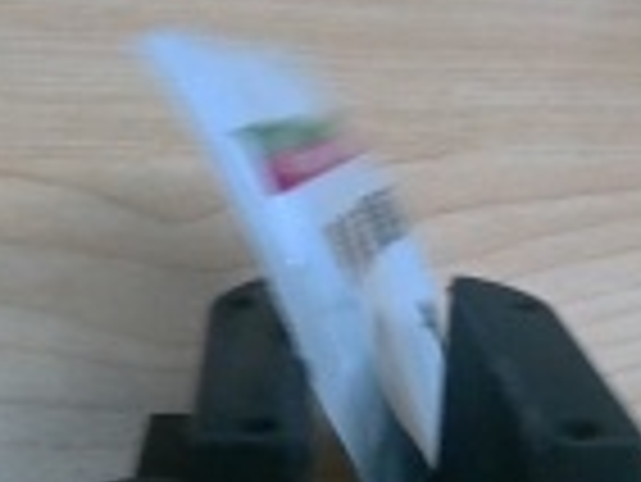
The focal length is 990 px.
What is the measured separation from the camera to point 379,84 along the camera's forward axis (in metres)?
0.206

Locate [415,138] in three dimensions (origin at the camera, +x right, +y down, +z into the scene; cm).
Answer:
(1.9, -2.0, 19.9)

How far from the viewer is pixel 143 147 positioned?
0.178 metres

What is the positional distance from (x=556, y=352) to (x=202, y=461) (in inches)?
1.40

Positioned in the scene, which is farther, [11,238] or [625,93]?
[625,93]

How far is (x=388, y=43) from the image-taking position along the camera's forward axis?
215 millimetres

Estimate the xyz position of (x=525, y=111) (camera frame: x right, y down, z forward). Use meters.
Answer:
(0.043, -0.027, 0.214)

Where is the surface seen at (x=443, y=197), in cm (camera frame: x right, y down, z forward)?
(2.3, -0.8, 19.1)

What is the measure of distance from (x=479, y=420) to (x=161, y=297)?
0.079 meters

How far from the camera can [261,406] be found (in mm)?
83

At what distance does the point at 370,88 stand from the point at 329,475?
0.296 feet

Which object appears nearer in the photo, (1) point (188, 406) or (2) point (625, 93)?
(1) point (188, 406)

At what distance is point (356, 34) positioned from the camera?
214 millimetres

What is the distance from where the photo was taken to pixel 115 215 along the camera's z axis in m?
0.166

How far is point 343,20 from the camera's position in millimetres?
215

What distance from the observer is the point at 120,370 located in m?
0.149

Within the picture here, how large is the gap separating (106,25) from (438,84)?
0.069 metres

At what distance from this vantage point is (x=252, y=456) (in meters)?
0.077

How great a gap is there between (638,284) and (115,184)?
10.0 cm
